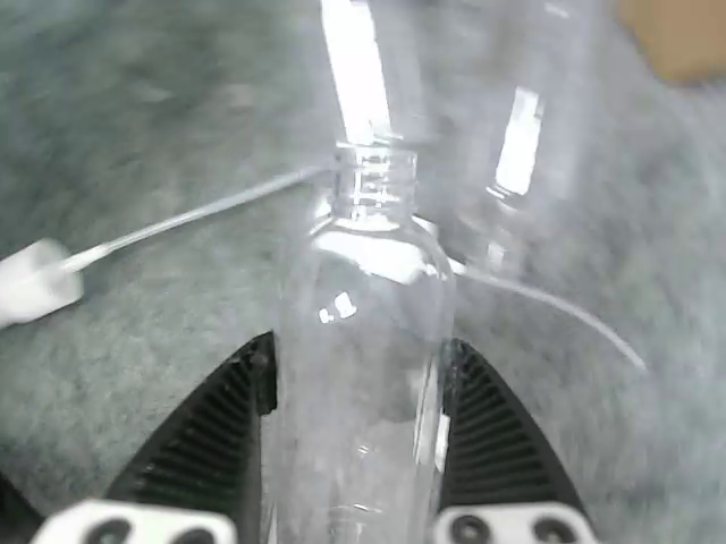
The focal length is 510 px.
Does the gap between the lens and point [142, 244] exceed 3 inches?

Yes

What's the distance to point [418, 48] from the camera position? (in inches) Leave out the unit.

7.3

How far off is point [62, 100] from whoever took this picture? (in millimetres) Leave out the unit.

173

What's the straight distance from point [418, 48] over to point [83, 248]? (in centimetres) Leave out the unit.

13.9

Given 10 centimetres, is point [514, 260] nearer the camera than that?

No

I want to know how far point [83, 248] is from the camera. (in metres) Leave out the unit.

0.181

